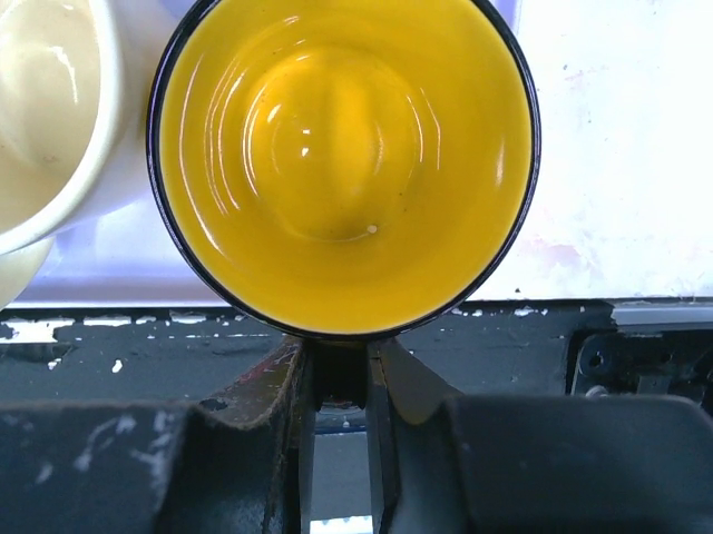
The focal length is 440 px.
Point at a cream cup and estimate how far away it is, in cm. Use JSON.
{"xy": [45, 100], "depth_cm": 15.2}
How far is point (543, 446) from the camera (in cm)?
3.2
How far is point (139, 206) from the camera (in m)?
0.175
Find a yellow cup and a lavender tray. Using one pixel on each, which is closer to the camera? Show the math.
Yellow cup: pixel (345, 156), depth ~ 15.2 cm
Lavender tray: pixel (100, 261), depth ~ 17.9 cm
Depths: 15.2 < 17.9
Closer to the camera: yellow cup
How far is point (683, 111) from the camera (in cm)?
19.8
